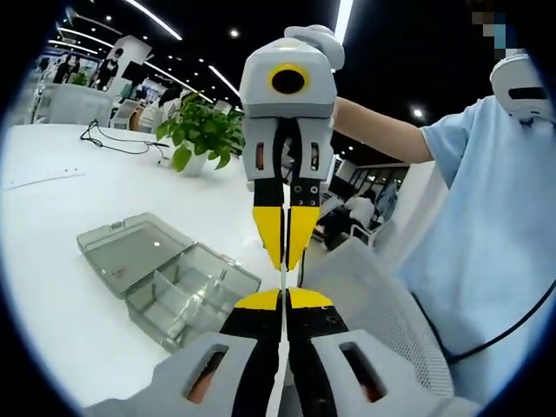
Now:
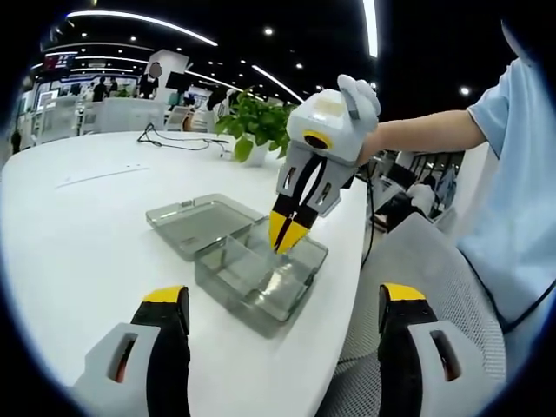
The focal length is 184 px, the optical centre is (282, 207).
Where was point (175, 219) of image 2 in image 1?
[104, 244]
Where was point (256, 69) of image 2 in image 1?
[212, 69]
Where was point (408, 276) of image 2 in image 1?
[347, 304]
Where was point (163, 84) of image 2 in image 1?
[120, 74]
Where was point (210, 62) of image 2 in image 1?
[170, 57]
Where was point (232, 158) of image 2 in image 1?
[170, 166]
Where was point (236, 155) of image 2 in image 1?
[174, 163]
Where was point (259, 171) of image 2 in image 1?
[196, 181]
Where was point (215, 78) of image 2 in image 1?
[170, 74]
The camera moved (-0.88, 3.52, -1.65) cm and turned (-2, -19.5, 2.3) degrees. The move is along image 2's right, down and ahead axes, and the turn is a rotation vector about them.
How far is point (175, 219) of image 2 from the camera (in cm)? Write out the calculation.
Match in image 1: (104, 244)
Lens distortion: too large to triangulate
Estimated depth ≈ 24.7 cm
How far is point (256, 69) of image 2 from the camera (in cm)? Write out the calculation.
Match in image 1: (212, 69)
Lens distortion: too large to triangulate
Estimated depth ≈ 424.5 cm
